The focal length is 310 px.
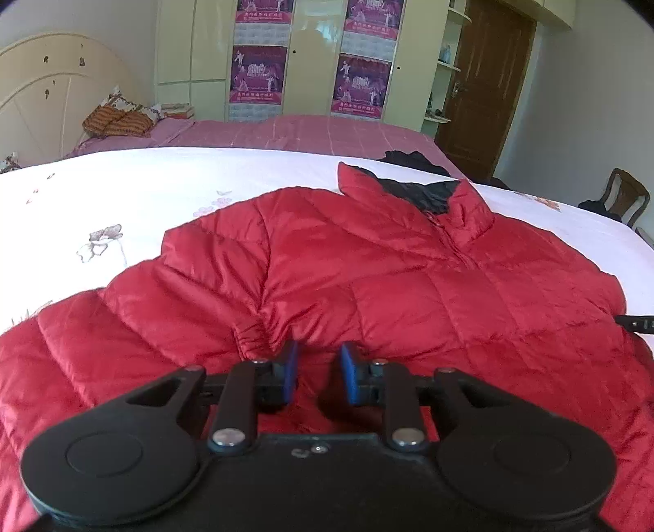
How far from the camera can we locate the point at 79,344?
0.120 meters

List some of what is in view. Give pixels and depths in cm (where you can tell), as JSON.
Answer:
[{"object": "gathered sleeve cuff", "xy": [254, 336], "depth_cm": 15.1}, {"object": "wooden chair", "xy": [621, 195]}, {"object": "white flowered bed sheet", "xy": [143, 193], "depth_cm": 27.0}, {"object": "pink bed", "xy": [307, 133], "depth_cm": 125.7}, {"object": "red quilted puffer jacket", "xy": [367, 283], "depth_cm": 18.6}]

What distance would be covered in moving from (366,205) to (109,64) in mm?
1708

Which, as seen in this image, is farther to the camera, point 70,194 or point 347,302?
point 70,194

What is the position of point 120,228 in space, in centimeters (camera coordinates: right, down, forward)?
(-17.9, -4.5, 22.6)

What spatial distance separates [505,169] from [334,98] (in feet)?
6.592

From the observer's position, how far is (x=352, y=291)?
0.593 feet

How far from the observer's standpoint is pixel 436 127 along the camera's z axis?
7.686 ft

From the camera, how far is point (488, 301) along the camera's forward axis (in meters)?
0.192

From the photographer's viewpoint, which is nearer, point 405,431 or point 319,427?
point 405,431

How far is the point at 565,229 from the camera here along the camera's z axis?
37.3cm

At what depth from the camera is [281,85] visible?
1737 mm

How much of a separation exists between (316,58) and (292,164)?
1.824m

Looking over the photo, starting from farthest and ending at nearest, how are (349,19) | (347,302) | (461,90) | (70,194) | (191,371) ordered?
(461,90)
(349,19)
(70,194)
(347,302)
(191,371)

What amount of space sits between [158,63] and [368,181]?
218.2cm

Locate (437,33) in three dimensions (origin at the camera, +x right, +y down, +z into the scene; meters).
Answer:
(0.792, -1.697, 1.483)

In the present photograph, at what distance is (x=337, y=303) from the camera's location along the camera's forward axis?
0.171 metres

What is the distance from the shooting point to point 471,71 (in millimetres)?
1988
